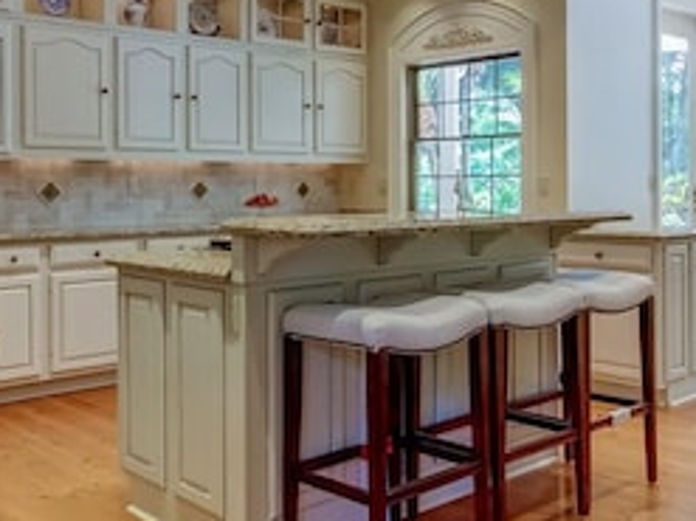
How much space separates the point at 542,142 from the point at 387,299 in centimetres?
298

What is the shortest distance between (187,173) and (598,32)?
2.94m

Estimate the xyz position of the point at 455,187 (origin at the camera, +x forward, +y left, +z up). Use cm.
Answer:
(649, -78, 57)

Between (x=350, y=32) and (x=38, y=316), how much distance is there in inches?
131

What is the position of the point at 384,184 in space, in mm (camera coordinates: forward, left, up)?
(6683, -263, 615)

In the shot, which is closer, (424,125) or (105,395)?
(105,395)

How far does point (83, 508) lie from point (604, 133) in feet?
13.4

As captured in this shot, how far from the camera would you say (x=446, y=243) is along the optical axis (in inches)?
132

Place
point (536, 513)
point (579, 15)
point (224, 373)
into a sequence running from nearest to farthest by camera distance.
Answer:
point (224, 373) → point (536, 513) → point (579, 15)

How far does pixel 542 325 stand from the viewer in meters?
3.16

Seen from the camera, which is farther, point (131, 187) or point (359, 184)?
point (359, 184)

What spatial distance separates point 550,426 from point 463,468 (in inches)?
24.3

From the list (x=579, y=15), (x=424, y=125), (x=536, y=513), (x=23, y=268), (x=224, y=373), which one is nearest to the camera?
(x=224, y=373)

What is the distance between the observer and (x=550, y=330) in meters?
3.85

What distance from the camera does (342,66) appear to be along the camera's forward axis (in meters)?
6.50

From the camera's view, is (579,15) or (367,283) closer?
(367,283)

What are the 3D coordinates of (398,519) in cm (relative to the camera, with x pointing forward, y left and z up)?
(325, -16, -91)

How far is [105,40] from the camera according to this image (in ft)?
16.4

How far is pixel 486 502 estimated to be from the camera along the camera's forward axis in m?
2.97

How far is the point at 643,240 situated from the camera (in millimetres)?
4907

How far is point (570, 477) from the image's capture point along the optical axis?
3801 mm

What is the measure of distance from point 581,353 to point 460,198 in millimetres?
3139

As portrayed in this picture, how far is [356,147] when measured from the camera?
6669mm
